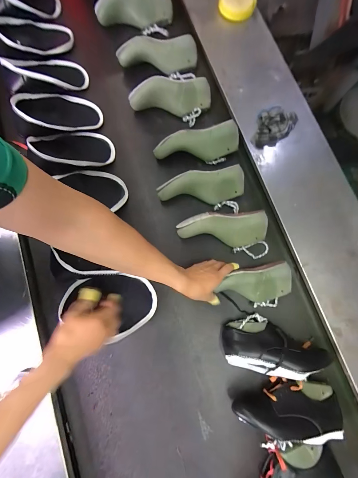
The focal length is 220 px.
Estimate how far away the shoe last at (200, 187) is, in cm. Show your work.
Opposite edges: (157, 194), (244, 182)
True size parallel to the image plane ≈ 24.4 cm
Size in the image = √((244 − 157)² + (194 − 182)²) = 88 px
Depth = focal length × true size ÷ size in the image = 220 × 24.4 ÷ 88 = 61.0 cm
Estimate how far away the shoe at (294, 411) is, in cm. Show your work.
Opposite edges: (231, 406), (342, 417)
True size parallel to the image plane ≈ 25.7 cm
Size in the image = √((342 − 231)² + (417 − 406)²) = 112 px
Depth = focal length × true size ÷ size in the image = 220 × 25.7 ÷ 112 = 50.5 cm
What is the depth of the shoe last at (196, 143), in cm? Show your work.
Opposite edges: (153, 154), (239, 136)
True size parallel to the image plane ≈ 25.4 cm
Size in the image = √((239 − 153)² + (154 − 136)²) = 88 px
Depth = focal length × true size ÷ size in the image = 220 × 25.4 ÷ 88 = 63.5 cm
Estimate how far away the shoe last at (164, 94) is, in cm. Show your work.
Opposite edges: (128, 95), (211, 98)
True size parallel to the image plane ≈ 25.5 cm
Size in the image = √((211 − 128)² + (98 − 95)²) = 83 px
Depth = focal length × true size ÷ size in the image = 220 × 25.5 ÷ 83 = 67.6 cm
